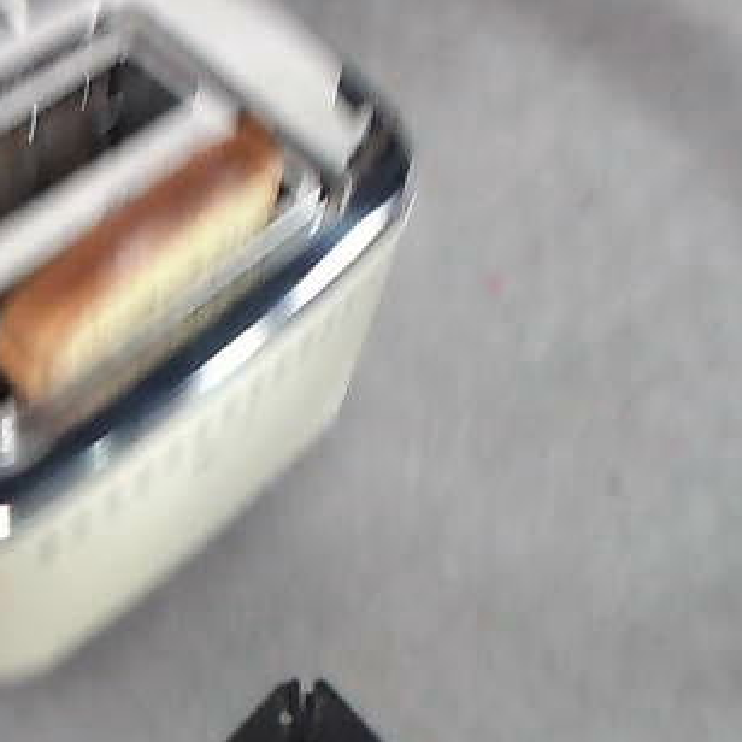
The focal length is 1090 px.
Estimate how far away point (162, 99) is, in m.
0.41
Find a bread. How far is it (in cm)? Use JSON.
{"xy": [116, 280], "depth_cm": 34.1}
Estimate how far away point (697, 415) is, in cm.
58.3
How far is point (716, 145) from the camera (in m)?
0.66
